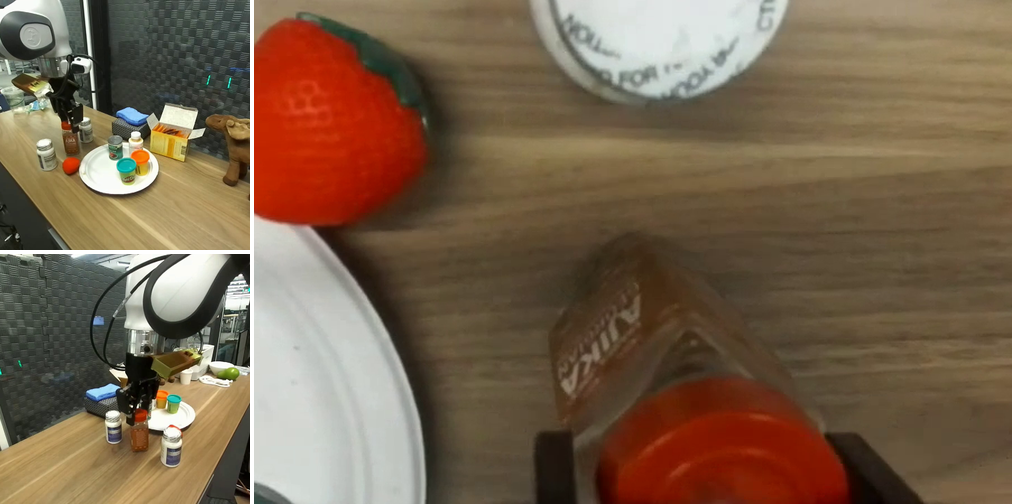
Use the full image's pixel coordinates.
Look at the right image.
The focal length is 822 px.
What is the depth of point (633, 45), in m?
0.136
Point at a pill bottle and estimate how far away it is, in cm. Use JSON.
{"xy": [662, 23], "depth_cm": 13.4}
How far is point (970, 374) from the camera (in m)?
0.254
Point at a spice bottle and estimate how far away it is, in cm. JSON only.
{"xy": [698, 427], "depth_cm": 14.0}
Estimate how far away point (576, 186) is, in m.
0.228
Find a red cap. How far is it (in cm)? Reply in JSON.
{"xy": [715, 500], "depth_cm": 14.3}
